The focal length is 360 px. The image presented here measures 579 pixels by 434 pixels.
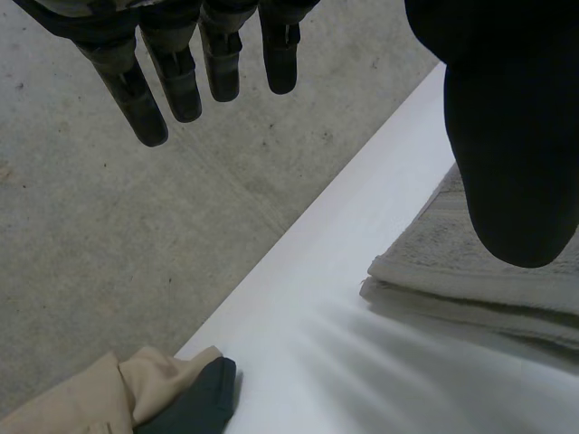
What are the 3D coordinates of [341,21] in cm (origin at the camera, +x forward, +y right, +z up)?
(75.4, 10.9, 42.5)

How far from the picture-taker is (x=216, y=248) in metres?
0.67

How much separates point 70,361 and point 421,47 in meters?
0.96

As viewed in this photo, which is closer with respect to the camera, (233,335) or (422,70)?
(233,335)

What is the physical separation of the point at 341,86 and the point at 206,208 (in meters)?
0.39

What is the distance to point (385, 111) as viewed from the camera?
792 mm

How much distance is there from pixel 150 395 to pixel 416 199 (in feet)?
1.16

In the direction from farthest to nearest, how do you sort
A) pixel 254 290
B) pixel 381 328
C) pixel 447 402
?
1. pixel 254 290
2. pixel 381 328
3. pixel 447 402

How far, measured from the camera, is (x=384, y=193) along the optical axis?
1.555 feet

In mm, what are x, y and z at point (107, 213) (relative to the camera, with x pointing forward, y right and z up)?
(605, -314, 11)

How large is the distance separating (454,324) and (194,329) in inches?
20.77

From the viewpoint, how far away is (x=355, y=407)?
239 mm

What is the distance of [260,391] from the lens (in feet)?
1.11

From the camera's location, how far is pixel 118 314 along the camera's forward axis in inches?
24.13

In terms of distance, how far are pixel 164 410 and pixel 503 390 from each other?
1.052 ft

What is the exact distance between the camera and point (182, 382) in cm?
38.8

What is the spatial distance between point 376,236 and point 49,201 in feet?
1.72

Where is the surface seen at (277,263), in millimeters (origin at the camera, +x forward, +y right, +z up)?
(594, -22, -73)

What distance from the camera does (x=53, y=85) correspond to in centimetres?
57.8

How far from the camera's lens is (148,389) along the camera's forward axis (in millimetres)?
376

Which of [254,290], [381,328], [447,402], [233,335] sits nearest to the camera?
[447,402]

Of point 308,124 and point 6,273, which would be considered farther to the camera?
point 308,124
